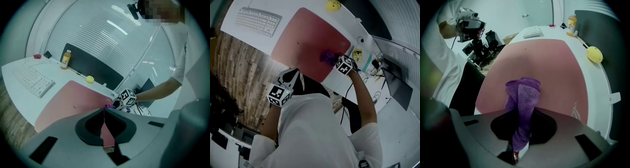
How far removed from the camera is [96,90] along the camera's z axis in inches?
19.37

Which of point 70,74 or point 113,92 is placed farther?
point 113,92

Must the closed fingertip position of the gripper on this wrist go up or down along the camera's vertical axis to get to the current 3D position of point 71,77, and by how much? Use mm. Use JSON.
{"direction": "up", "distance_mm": 112}

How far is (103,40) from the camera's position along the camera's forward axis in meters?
0.431

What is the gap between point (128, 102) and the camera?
25.1 cm

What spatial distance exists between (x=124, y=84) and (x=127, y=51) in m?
0.440

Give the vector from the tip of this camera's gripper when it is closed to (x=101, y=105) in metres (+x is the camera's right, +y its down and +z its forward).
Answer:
(-0.029, 0.105, 0.246)

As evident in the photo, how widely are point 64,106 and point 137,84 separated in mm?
921

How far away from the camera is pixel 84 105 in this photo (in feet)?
0.899

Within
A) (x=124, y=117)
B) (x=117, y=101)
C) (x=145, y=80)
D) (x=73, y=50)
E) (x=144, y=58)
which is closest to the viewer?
(x=124, y=117)

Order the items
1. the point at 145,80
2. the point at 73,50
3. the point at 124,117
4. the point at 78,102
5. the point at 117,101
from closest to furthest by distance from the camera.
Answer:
the point at 124,117 → the point at 78,102 → the point at 117,101 → the point at 73,50 → the point at 145,80

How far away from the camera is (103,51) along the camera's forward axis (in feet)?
1.601

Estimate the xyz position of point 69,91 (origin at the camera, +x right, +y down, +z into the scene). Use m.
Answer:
(-0.224, 0.045, 0.286)

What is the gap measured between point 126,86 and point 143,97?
478mm

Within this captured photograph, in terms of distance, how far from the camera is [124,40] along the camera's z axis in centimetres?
43.8

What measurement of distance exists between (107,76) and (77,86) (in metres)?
0.359

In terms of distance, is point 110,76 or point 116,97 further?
point 110,76

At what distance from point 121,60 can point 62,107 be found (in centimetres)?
67.7

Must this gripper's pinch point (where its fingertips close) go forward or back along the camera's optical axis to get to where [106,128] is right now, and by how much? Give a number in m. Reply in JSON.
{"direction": "forward", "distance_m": 0.108}

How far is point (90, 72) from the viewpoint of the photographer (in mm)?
552

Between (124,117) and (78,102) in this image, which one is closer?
(124,117)

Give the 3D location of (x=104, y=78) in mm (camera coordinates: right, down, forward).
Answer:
(10, -72, 595)

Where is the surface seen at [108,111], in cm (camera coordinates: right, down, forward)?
(0.9, 5.4, 9.0)

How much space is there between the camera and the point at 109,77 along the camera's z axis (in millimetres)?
595

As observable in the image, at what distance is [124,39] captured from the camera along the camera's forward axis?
1.430 ft

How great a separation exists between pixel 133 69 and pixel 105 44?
0.468m

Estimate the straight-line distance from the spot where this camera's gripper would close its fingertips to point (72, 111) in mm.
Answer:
203
